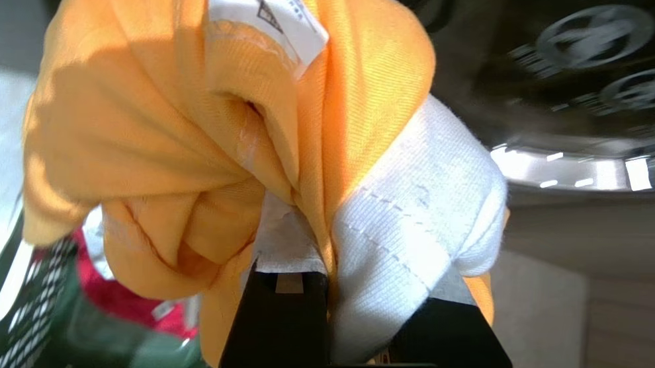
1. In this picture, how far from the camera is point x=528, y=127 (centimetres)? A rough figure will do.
41 centimetres
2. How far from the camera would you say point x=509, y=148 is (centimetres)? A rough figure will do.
47 centimetres
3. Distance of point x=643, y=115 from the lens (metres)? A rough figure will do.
0.35 metres
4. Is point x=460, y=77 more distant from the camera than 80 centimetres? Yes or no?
no
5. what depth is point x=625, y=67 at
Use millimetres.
290 millimetres
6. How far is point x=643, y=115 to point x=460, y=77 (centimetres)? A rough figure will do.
15 centimetres
